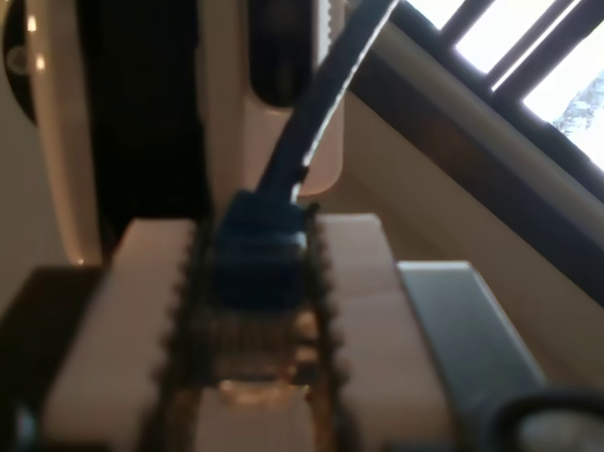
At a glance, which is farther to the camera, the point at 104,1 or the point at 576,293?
the point at 576,293

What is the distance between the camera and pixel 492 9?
127.06 inches

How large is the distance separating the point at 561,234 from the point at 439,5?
1.200 meters

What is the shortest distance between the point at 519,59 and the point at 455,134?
48.8 centimetres

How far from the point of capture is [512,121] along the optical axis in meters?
3.123

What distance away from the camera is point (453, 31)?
10.920 feet

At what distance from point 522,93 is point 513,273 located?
0.741 metres

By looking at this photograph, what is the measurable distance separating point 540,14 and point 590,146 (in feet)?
1.874

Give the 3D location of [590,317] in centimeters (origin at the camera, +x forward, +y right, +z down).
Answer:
(282.2, 102.0, 32.4)

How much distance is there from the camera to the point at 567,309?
283.9cm

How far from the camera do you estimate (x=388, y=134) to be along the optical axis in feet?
9.956

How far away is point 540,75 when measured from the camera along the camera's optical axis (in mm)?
3117

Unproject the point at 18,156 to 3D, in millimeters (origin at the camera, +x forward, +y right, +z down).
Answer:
(1377, -507, -124)

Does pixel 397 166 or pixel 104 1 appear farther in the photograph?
pixel 397 166

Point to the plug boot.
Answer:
(257, 248)

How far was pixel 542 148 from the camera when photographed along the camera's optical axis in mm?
3061

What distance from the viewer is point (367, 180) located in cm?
304.5

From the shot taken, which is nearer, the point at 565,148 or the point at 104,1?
the point at 104,1
